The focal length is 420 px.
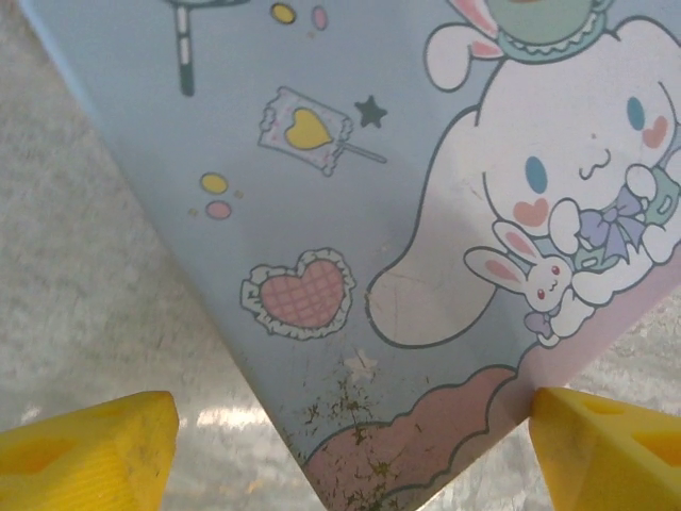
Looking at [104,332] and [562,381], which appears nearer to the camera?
[562,381]

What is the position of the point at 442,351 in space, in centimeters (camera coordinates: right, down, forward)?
(2.0, 1.9, 8.5)

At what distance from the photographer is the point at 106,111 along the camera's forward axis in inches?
2.60

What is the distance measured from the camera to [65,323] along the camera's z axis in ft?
0.399

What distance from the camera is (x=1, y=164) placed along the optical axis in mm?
115

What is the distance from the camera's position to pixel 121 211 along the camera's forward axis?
12.6 cm

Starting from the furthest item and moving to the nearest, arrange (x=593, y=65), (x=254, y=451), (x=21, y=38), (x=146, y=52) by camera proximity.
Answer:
(x=254, y=451)
(x=21, y=38)
(x=593, y=65)
(x=146, y=52)

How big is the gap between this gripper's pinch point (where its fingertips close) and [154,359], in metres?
0.072

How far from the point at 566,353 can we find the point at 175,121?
9.2cm

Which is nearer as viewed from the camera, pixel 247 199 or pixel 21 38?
pixel 247 199

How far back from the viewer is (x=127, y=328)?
0.127 m

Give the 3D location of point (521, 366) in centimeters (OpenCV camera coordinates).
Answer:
(3.8, 2.4, 8.9)

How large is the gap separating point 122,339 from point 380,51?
110mm

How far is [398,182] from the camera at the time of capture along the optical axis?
80 millimetres

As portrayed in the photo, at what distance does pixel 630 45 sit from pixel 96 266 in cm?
14.9

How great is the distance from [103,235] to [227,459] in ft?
0.270

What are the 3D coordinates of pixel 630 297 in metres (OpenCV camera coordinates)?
(0.066, 0.010, 0.096)

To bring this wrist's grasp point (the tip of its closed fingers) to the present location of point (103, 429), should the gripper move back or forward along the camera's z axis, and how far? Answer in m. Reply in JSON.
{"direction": "back", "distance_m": 0.021}

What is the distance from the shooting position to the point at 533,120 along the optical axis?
8.6 cm

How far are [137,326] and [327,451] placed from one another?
0.259ft

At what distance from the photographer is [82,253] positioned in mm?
123

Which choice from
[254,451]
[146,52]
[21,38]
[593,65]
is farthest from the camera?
[254,451]

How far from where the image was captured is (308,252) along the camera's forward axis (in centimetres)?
7.7

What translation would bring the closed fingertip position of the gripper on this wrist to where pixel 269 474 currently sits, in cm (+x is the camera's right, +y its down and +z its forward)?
(-2.8, 4.1, 5.1)

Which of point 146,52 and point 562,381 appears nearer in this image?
point 146,52

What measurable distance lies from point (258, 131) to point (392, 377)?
53mm

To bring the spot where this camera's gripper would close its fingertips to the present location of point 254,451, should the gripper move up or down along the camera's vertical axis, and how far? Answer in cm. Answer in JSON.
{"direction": "down", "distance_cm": 3.2}
